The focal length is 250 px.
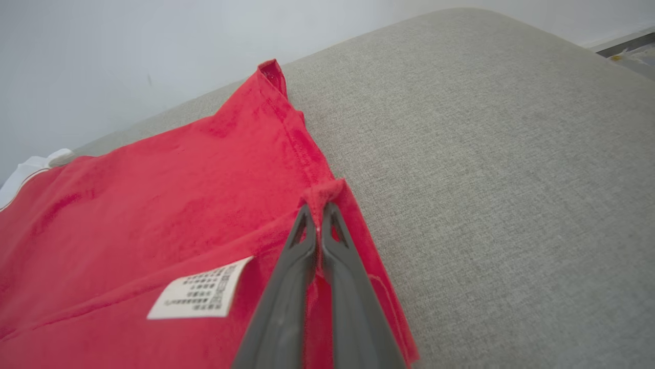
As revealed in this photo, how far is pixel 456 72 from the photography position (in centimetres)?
21.0

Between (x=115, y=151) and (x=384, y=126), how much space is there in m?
0.246

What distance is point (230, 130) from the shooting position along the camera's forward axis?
218mm

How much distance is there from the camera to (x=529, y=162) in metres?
0.145

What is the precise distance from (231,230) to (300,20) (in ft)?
1.321

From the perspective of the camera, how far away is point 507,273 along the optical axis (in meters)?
0.115

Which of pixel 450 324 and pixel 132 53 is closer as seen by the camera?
pixel 450 324

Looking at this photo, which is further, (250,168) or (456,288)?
(250,168)

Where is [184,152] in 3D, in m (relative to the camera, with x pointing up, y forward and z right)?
(0.044, 0.215, -0.124)

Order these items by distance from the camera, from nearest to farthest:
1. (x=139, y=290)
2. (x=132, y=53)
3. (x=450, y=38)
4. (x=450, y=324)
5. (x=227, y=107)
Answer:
(x=450, y=324) < (x=139, y=290) < (x=227, y=107) < (x=450, y=38) < (x=132, y=53)

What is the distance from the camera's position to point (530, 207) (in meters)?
0.130

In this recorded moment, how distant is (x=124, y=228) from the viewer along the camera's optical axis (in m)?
0.174

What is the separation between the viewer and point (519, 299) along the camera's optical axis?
0.109m

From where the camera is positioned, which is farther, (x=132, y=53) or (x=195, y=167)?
(x=132, y=53)

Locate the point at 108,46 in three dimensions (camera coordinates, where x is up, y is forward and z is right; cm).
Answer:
(23.7, 36.1, -33.2)

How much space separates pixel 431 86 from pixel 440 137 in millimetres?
63

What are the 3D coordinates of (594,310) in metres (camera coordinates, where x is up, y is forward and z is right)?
(-0.046, 0.101, 0.115)

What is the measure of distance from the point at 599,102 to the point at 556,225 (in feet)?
0.386

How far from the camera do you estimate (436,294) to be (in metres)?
0.116

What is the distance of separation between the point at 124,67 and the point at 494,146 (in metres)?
0.520

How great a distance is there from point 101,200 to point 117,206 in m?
0.026

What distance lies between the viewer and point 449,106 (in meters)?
0.184

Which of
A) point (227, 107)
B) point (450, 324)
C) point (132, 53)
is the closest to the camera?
point (450, 324)
